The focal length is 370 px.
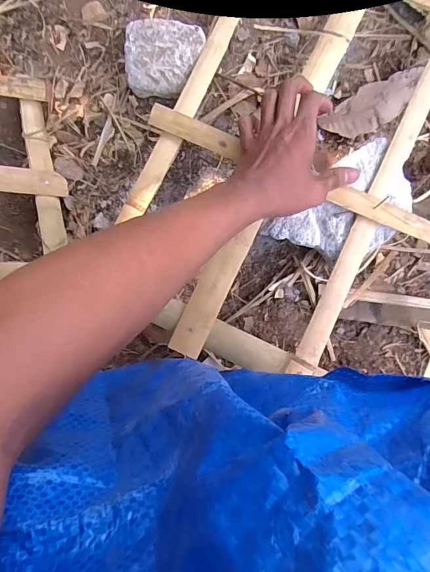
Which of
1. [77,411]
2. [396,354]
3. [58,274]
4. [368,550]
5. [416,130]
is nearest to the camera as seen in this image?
[368,550]

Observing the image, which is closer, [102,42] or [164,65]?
[164,65]

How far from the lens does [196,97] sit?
1.414 feet

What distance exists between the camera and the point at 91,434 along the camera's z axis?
0.232 m

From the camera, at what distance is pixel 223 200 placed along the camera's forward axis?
0.278 m

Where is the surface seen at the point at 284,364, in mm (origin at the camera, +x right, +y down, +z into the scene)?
(74, 84, 396)

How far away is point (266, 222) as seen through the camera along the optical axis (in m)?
0.418

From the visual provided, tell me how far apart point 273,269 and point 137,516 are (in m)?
0.356

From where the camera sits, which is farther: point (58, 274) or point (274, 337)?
point (274, 337)

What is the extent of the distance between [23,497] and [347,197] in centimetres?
37.5

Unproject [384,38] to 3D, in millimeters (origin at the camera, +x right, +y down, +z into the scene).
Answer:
(222, -324, 487)

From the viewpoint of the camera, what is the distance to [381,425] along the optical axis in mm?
190

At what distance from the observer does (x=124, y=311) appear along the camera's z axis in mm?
192

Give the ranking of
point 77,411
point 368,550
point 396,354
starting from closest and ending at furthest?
point 368,550 < point 77,411 < point 396,354

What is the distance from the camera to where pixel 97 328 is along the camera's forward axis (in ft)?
0.568

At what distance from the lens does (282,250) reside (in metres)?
0.475

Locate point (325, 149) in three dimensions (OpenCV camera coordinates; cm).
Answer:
(14.1, -17.4, 47.3)

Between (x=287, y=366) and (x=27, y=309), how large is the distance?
11.69 inches

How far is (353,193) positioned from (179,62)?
0.257m

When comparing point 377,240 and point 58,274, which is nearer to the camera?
point 58,274

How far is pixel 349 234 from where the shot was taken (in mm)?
403

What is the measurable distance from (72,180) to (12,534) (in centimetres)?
42.4

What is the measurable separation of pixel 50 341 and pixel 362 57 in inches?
21.15
